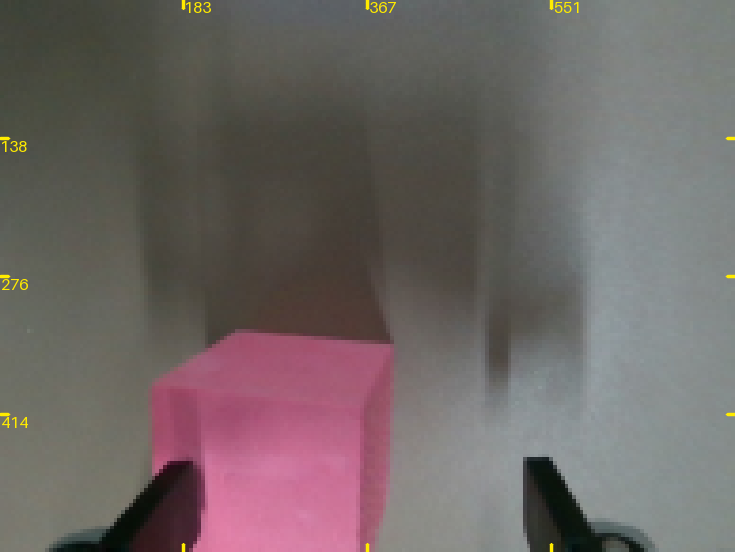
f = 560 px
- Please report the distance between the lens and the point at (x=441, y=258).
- That's 18.9cm.
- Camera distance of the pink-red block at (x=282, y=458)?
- Roughly 14.6cm.
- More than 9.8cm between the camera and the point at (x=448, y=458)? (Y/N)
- Y
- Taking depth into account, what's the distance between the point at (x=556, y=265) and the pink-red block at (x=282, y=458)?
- Close to 10.6cm.
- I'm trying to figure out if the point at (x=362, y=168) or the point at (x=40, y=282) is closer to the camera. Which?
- The point at (x=362, y=168) is nearer.
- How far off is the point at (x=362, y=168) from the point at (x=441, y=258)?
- About 4.1cm, straight-line.
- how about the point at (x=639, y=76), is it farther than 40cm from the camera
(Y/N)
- N
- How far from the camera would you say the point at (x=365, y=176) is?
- 19.0cm or so.
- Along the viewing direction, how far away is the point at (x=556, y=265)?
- That's 18.2cm.
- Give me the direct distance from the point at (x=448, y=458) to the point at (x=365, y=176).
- I'd say 10.5cm.
